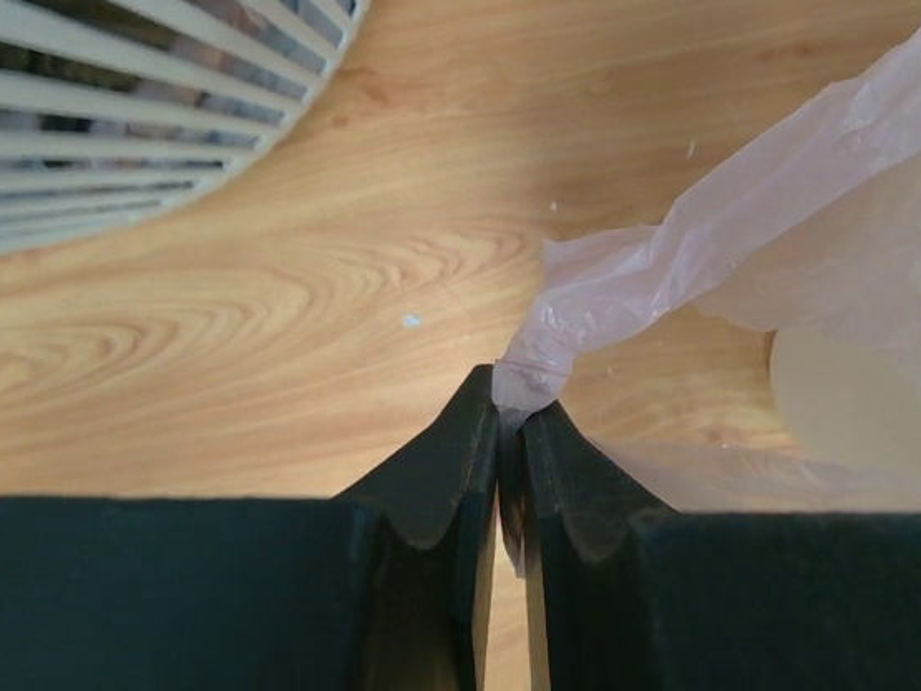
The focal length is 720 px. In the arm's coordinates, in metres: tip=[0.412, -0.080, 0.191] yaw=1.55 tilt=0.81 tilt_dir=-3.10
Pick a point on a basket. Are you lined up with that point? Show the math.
Basket: pixel (72, 47)
Going straight down, the gripper lands at: (540, 315)
Offset right in the image ≈ -0.081 m
Offset up in the image ≈ 0.064 m
Image right, in the arm's axes = (cos(yaw), sin(yaw)) = (cos(1.55), sin(1.55)) = (0.021, 1.000)
Image up, in the arm's axes = (-sin(yaw), cos(yaw)) = (-1.000, 0.021)
Move = offset right × image right + offset up × image up = -0.081 × (0.021, 1.000) + 0.064 × (-1.000, 0.021) = (-0.066, -0.080) m
New position = tip + move = (0.412, -0.080) + (-0.066, -0.080) = (0.346, -0.160) m
Length of the move = √((-0.066)² + (-0.080)²) = 0.104 m
Lined up (within 0.02 m)? 0.104 ≥ 0.02, so no
